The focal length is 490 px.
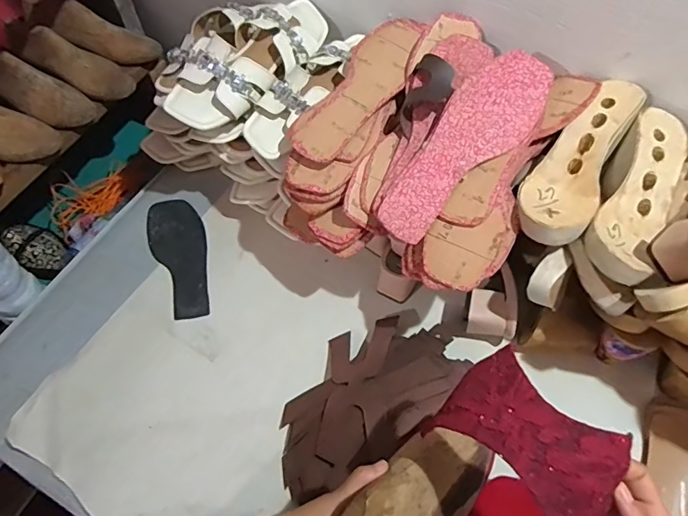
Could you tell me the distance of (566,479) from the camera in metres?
0.33

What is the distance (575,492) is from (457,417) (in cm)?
9.2

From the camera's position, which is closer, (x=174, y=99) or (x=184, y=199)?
(x=174, y=99)

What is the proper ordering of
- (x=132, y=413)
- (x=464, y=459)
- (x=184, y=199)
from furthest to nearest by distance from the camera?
(x=184, y=199) > (x=132, y=413) > (x=464, y=459)

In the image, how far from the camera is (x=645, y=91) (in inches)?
22.37

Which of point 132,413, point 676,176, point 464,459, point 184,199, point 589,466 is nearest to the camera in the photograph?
point 589,466

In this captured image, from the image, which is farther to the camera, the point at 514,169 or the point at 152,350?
the point at 152,350

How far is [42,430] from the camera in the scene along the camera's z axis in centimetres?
58.5

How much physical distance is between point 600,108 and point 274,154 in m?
0.39

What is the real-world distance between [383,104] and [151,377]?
1.473 feet

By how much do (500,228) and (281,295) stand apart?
0.32 meters

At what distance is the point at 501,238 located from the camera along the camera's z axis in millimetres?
515

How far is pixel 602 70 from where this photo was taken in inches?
22.73

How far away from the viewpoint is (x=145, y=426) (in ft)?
1.97

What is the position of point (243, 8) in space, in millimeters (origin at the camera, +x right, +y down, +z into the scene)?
(-145, -360, 707)

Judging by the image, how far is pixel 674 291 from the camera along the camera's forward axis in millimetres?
451

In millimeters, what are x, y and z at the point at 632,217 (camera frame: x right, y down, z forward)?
(312, -44, 531)

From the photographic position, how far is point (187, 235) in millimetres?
749

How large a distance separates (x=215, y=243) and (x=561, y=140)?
0.49 metres

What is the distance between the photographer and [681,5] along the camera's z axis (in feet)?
1.62

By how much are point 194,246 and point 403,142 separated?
0.36 metres

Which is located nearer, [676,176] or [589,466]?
[589,466]

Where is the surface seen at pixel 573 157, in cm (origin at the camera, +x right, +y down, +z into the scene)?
(26.6, -11.6, 56.6)
